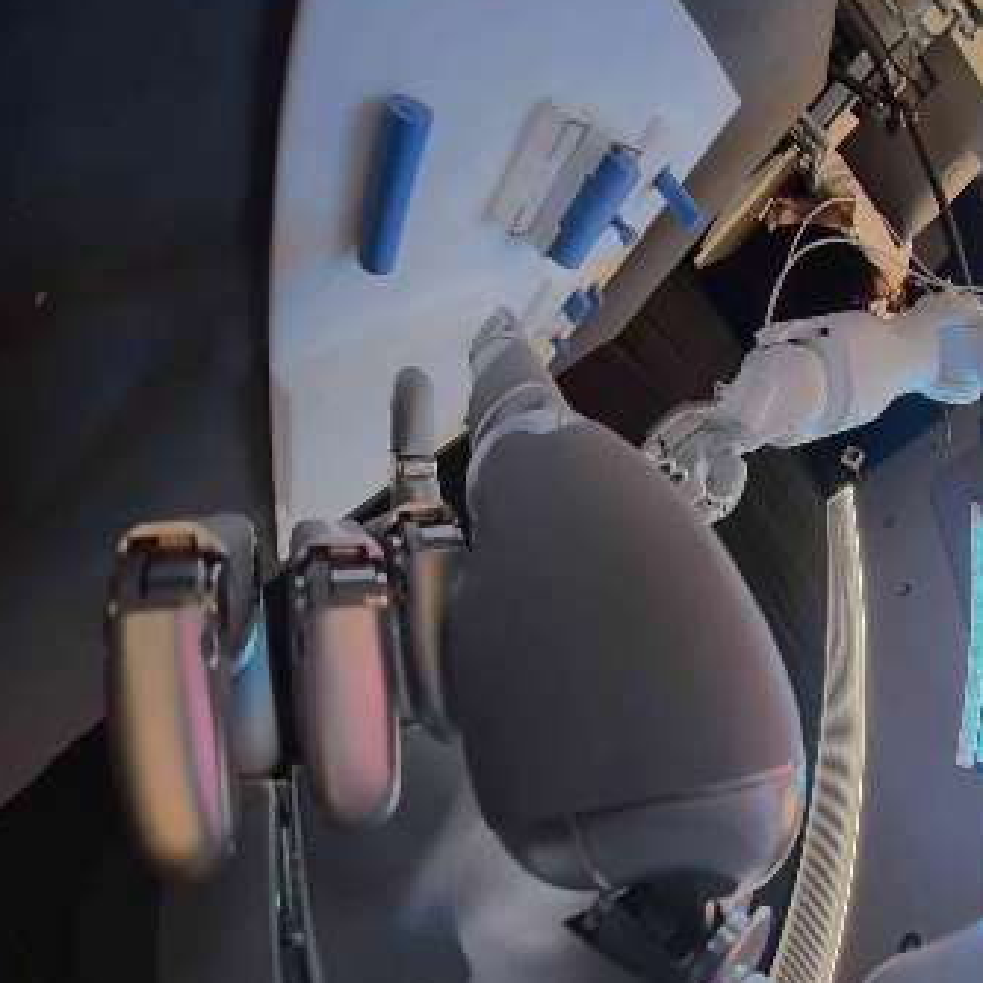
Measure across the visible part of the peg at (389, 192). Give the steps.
True span ≈ 4.9 cm
Edge pixels: (372, 273), (410, 97)
Span in the image = √((410 − 372)² + (273 − 97)²) = 180 px
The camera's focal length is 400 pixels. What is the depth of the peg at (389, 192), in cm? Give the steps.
Depth = focal length × true span / span in the image = 400 × 4.9 / 180 = 10.9 cm
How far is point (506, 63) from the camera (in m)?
0.107
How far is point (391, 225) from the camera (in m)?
0.114
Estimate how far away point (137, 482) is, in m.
0.125
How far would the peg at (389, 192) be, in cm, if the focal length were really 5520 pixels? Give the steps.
Depth = focal length × true span / span in the image = 5520 × 4.9 / 180 = 150.3 cm
